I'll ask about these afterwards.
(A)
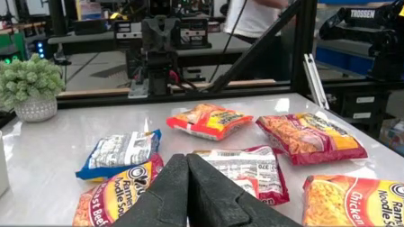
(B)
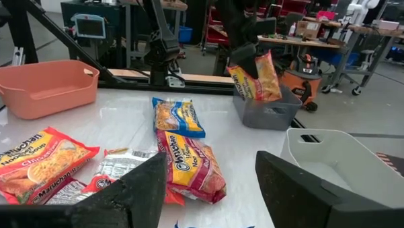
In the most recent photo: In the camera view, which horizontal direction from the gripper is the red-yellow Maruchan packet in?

Left

